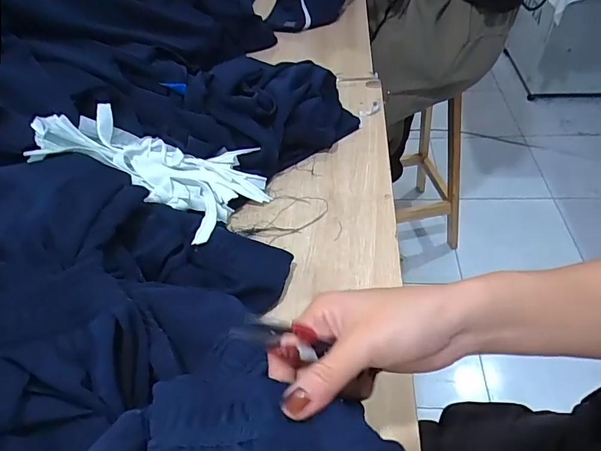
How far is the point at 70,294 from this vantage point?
0.32m

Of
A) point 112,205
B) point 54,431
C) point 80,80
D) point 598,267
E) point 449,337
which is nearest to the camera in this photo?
point 449,337

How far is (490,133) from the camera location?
1.81 meters

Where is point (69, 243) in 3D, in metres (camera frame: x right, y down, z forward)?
(-0.208, 0.017, 0.390)

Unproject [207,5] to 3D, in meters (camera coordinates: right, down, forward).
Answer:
(-0.168, -0.394, 0.775)

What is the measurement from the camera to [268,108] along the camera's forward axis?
567 mm

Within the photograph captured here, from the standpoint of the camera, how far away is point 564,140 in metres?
1.77

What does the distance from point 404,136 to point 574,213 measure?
0.81 m

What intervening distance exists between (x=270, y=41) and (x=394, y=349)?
29.00 inches

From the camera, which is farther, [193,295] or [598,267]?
[193,295]

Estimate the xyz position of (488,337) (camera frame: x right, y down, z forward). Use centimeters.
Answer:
(12.0, 7.1, 27.5)

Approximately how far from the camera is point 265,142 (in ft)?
1.86

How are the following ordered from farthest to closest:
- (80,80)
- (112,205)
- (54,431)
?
(80,80), (112,205), (54,431)

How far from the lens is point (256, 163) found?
0.57 m

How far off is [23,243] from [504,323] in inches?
15.44

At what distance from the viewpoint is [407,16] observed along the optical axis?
937mm

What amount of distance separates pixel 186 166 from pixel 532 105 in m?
1.85

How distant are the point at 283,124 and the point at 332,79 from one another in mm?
110

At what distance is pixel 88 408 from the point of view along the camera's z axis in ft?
1.00

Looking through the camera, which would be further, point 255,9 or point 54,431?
point 255,9

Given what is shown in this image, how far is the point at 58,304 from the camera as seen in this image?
1.026ft

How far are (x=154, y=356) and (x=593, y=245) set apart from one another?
1688 mm

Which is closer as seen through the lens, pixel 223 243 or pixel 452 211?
pixel 223 243
